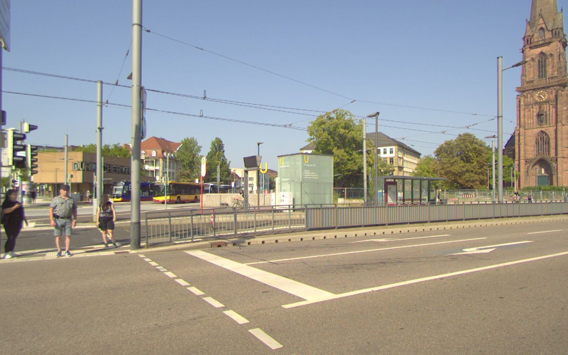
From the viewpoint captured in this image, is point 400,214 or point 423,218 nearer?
point 400,214

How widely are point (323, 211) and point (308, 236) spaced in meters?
1.72

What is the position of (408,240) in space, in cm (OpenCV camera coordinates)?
(392, 189, 1131)

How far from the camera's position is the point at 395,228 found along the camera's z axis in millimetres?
14725

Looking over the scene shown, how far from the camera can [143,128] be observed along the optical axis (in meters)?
10.5

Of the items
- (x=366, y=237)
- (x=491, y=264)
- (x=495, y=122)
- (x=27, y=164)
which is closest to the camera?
(x=491, y=264)

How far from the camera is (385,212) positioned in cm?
1542

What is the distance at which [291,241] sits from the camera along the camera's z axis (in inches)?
437

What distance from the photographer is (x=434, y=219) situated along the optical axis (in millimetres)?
16999

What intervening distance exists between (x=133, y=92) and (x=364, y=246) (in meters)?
7.48

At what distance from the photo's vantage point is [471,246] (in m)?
9.40

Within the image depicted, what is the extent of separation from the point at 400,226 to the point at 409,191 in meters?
19.2

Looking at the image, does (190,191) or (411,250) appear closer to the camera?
(411,250)

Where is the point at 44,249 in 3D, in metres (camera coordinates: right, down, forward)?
(-6.41, 1.85, 9.28)

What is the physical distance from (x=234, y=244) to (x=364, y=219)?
6.41m

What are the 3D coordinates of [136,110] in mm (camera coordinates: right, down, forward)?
(-4096, -1794, 9772)

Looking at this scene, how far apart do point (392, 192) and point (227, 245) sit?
2423 cm

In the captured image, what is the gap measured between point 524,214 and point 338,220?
48.4 ft

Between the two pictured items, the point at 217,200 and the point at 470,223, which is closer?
the point at 470,223

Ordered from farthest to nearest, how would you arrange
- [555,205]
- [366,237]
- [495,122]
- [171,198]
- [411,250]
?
[171,198], [555,205], [495,122], [366,237], [411,250]

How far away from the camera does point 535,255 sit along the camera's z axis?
804 cm

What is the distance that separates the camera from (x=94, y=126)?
18.6 m

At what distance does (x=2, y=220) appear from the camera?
8397 mm
